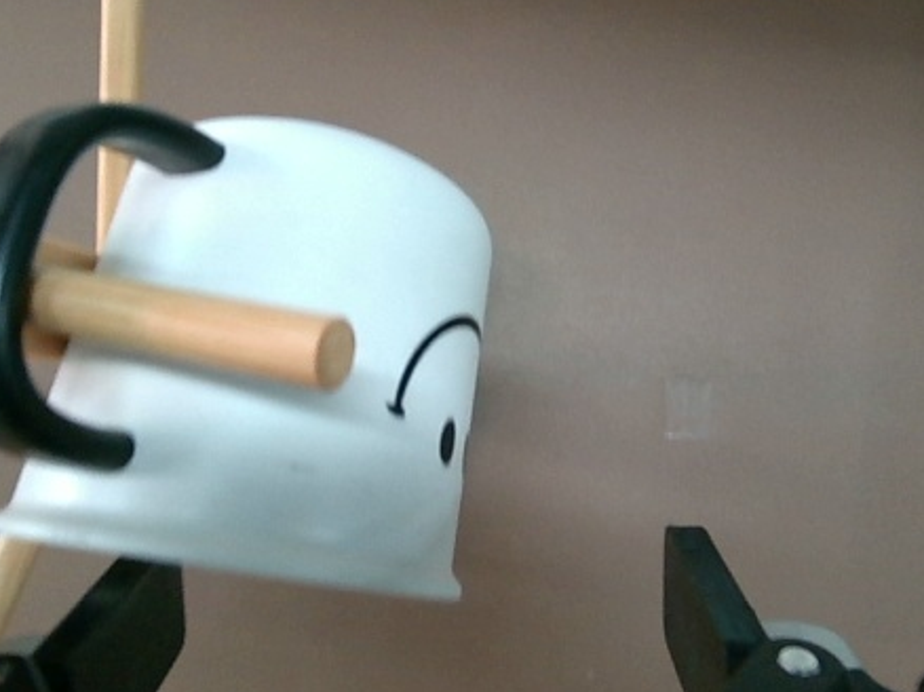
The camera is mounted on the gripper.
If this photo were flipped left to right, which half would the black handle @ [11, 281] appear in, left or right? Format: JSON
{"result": "right"}
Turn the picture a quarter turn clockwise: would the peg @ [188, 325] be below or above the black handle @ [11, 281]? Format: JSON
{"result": "below"}
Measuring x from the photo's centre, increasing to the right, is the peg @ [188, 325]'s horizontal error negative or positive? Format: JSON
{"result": "negative"}
